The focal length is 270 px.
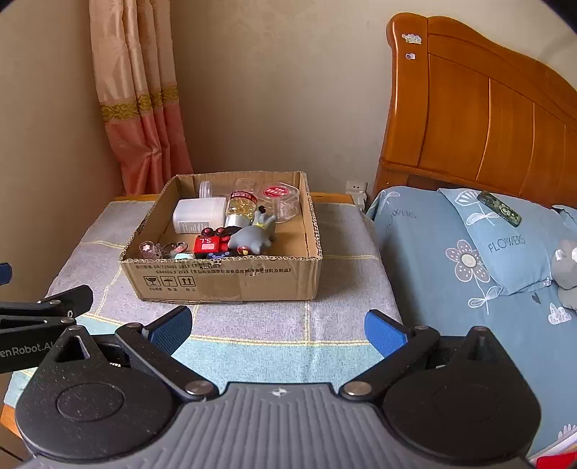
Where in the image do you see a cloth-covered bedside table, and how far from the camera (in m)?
(343, 253), 0.431 m

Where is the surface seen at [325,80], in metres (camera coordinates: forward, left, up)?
(0.809, -0.161, 0.588)

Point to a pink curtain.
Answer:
(141, 108)

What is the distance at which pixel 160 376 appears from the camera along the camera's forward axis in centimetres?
6.0

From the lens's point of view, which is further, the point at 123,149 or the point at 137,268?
the point at 123,149

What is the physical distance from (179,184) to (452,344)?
509 millimetres

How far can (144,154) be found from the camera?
0.71m

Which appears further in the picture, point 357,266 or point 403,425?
point 357,266

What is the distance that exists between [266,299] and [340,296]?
0.340 ft

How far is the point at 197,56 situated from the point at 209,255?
85.2cm

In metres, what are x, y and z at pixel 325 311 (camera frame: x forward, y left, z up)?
(0.345, -0.061, -0.085)

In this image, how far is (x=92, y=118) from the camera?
1.943 ft

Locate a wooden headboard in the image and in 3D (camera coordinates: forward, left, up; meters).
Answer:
(480, 108), at (0.625, -0.676, 0.467)

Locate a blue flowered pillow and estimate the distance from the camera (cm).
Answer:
(505, 245), 51.8 cm

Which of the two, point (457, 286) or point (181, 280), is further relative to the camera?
point (457, 286)

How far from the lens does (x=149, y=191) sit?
2.547 feet

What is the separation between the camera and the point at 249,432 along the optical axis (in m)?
0.04

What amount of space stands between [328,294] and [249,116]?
0.81m

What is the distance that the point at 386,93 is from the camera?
804 millimetres

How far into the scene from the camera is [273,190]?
0.47 metres

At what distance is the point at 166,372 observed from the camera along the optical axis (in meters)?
0.06
